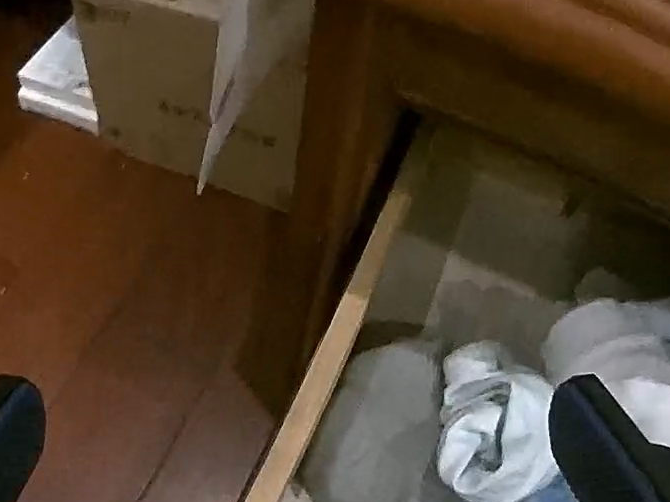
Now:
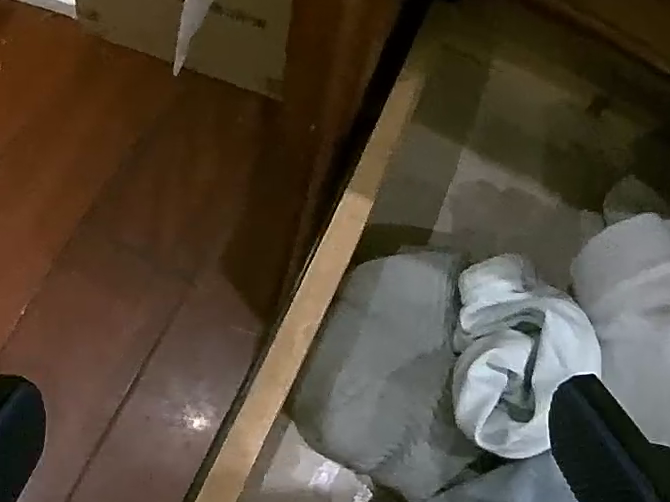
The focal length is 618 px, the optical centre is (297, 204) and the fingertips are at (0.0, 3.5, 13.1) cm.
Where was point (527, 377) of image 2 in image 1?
[498, 437]
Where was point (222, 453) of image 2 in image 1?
out of view
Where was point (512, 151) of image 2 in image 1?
[492, 253]
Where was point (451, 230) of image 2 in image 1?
[439, 323]
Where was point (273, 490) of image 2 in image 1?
out of view
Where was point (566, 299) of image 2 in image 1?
[534, 374]
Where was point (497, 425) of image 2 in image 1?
[472, 475]
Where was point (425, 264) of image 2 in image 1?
[414, 351]
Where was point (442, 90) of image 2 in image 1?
[428, 205]
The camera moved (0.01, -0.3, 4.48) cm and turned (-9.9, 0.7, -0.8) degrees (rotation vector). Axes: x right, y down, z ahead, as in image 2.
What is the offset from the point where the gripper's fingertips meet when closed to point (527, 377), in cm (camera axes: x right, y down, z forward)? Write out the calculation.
Match in image 1: (498, 437)
Lens distortion: too large to triangulate
Depth by eye ≈ 17.1 cm
Right of the camera ≈ 6.9 cm
Down from the camera ≈ 5.2 cm
From the fingertips = (right, down, depth) − fingertips = (6.9, 5.2, 17.1) − (0.0, 3.5, 13.1) = (6.9, 1.7, 4.0) cm
Is that point where the fingertips would close? no
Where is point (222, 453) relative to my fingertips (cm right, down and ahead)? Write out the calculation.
Match in image 1: out of view, so can't triangulate
Depth by eye ≈ 16.3 cm
Right of the camera ≈ -2.1 cm
Down from the camera ≈ 7.0 cm
From the fingertips = (right, down, depth) − fingertips = (-2.1, 7.0, 16.3) − (0.0, 3.5, 13.1) = (-2.1, 3.5, 3.2) cm
Is that point where the fingertips would close? no
